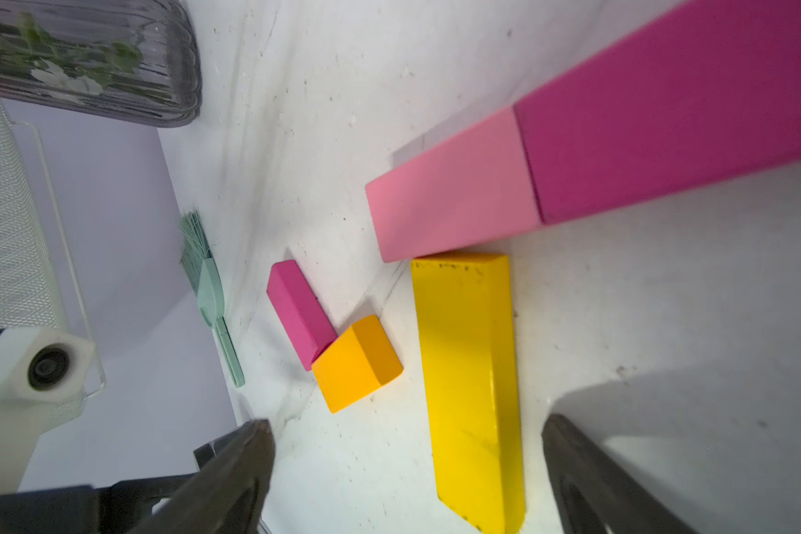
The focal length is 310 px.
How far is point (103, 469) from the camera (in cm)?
40.2
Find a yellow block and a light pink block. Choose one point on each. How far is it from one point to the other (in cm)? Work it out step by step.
Yellow block: pixel (467, 379), depth ≈ 9.9 cm
Light pink block: pixel (453, 194), depth ≈ 8.8 cm
Offset across the image ≈ 5.3 cm
Depth offset = 9.9 - 8.8 = 1.1 cm
Distance = √(offset across the image² + depth offset²) = √(5.3² + 1.1²) = 5.4 cm
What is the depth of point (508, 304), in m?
0.095
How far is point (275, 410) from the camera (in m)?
0.304
